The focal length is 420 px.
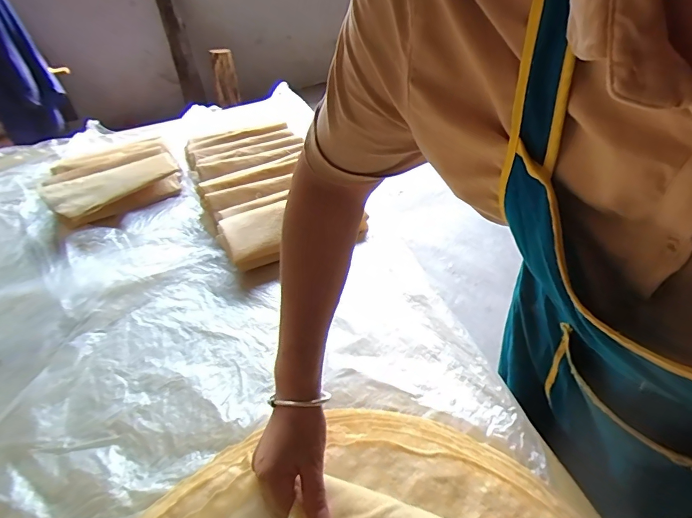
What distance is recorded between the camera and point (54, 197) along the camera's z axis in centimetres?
87.6

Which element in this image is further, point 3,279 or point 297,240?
point 3,279

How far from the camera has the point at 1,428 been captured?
0.546 m

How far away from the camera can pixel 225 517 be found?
0.434 metres

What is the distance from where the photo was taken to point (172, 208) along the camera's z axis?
887 mm

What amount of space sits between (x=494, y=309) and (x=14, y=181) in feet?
5.077

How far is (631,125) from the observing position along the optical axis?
0.598 feet

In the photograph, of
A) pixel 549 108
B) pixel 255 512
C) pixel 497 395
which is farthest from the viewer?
pixel 497 395

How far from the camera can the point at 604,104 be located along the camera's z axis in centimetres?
19.0

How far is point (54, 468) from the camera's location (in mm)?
511

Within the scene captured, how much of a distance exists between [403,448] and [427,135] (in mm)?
348

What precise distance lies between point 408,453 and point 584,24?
43.3cm

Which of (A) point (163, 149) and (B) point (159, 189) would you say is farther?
(A) point (163, 149)

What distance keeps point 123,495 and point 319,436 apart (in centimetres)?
25.6

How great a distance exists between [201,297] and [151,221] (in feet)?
0.785

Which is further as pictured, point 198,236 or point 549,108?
point 198,236

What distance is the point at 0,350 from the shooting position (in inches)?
25.96

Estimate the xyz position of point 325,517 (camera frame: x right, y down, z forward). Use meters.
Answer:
(-0.019, 0.239, 0.388)

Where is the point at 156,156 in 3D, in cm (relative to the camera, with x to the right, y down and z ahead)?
(-46.2, -24.9, 101.5)

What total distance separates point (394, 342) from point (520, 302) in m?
0.184

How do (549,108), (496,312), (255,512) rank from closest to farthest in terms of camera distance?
(549,108), (255,512), (496,312)

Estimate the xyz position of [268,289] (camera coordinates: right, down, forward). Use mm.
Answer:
(-133, 52, 720)

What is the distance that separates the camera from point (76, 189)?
898mm
